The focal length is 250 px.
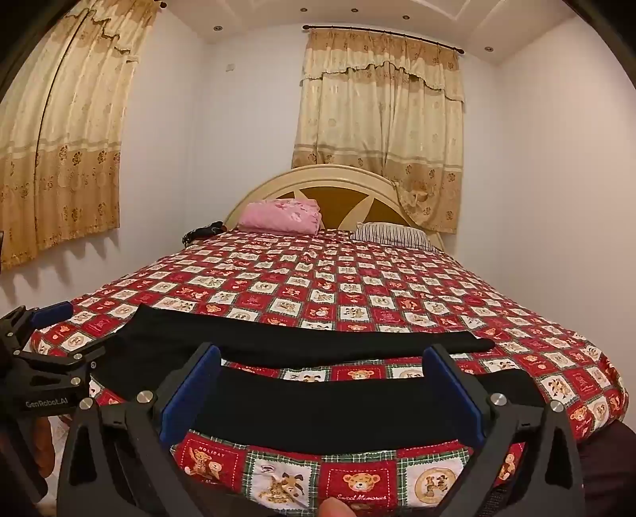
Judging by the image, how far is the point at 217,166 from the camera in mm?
1976

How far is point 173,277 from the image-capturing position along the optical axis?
0.76 metres

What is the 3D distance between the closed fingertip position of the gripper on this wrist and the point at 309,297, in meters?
0.58

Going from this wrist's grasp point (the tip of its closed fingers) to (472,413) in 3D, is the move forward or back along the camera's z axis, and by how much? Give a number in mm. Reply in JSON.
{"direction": "back", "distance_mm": 65}

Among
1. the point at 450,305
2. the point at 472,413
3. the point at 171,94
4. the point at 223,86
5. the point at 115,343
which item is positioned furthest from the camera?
the point at 223,86

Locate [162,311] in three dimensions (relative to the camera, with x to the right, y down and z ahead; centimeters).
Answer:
(-39.6, 9.4, 52.3)

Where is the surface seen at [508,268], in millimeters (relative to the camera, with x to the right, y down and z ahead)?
(1616, -45, 1650)

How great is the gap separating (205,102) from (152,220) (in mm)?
1283

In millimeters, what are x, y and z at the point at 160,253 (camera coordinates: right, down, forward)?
(-1398, -179, 1827)

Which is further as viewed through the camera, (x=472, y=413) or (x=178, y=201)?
(x=178, y=201)

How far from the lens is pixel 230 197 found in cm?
204.4

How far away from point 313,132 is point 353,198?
66.5cm

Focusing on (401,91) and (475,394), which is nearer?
(475,394)

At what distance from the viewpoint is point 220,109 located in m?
1.82

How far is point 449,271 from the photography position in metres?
1.11

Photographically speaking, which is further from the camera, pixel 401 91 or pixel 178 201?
pixel 178 201

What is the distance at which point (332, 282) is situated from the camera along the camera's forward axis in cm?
84.2

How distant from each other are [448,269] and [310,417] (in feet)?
3.72

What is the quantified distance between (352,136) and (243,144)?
0.96m

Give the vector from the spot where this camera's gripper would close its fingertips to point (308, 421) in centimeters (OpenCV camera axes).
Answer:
(-1.6, 16.1, 15.6)

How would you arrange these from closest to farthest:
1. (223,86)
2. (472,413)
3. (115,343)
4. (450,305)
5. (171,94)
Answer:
(472,413) → (115,343) → (450,305) → (171,94) → (223,86)

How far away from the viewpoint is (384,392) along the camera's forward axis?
328 mm

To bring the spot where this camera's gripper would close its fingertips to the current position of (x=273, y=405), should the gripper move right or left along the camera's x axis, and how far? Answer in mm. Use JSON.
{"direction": "left", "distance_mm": 67}

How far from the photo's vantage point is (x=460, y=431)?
0.07 metres

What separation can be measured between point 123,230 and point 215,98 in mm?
1522

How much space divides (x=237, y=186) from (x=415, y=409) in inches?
85.18

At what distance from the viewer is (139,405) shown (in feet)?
0.19
